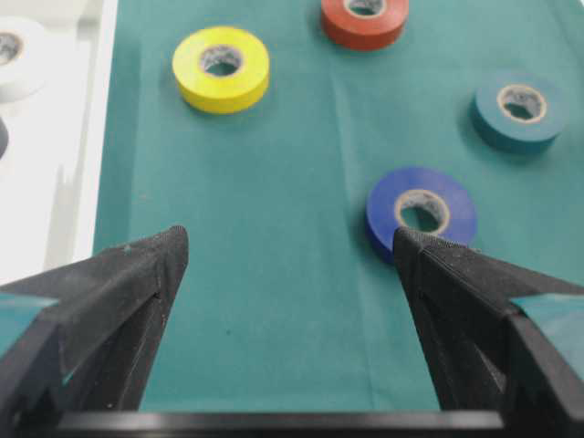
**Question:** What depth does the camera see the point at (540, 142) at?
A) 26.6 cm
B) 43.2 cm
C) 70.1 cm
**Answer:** B)

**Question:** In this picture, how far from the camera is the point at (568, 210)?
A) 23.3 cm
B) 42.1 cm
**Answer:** B)

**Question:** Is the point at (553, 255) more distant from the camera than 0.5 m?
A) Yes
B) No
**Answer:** B)

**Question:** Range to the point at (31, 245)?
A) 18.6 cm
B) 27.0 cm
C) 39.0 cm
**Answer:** C)

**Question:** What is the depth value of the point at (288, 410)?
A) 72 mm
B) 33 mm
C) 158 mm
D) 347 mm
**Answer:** D)

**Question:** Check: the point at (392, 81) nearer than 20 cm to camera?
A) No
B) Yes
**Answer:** A)

